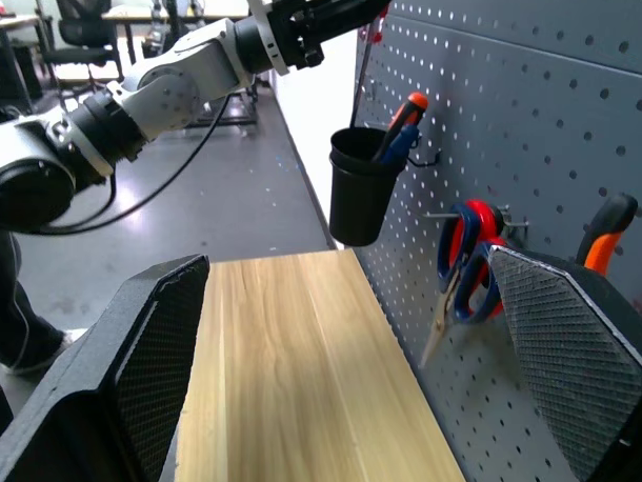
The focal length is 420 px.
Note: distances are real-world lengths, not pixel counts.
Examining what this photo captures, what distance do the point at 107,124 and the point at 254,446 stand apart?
346mm

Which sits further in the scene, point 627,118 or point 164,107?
point 164,107

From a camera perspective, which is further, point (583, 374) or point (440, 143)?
point (440, 143)

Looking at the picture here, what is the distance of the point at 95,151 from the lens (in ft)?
1.09

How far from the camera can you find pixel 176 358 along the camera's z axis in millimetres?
80

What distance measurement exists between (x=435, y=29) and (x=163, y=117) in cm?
25.9

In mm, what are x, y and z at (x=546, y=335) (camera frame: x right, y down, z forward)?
(45, 19, 83)

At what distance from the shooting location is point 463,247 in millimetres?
308

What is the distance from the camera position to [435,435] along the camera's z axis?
44.6 cm

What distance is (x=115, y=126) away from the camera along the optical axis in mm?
334

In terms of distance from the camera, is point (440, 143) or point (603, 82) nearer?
point (603, 82)

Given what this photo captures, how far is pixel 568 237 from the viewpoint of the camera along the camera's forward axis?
0.869 feet

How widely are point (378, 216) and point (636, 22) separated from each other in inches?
10.90

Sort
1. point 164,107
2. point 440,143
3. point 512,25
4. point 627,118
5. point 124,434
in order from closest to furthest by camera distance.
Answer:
point 124,434 < point 627,118 < point 512,25 < point 164,107 < point 440,143

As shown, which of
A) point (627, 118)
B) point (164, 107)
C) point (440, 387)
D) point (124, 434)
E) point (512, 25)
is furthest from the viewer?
point (440, 387)

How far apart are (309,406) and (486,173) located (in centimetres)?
31.9

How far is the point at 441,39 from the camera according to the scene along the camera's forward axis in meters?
0.38

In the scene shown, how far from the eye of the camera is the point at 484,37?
322mm

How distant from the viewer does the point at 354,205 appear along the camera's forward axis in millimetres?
440

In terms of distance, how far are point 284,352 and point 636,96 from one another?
0.45 meters

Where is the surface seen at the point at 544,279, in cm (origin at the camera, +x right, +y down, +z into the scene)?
(4.5, 0.8, 8.3)

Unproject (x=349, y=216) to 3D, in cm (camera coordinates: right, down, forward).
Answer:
(3.2, -2.7, 45.6)

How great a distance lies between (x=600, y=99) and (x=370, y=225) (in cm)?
26.2
